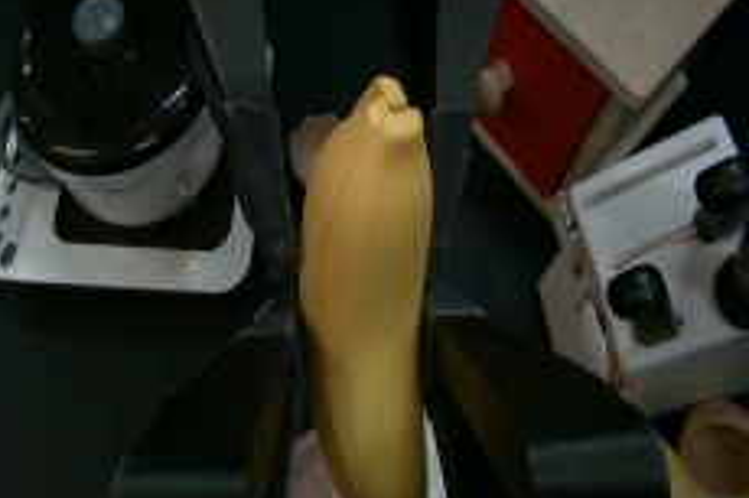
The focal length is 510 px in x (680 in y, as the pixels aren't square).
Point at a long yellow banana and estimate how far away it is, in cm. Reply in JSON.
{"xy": [379, 405], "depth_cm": 11.7}
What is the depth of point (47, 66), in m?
0.27
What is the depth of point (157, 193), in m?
0.29
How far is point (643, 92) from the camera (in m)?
0.25
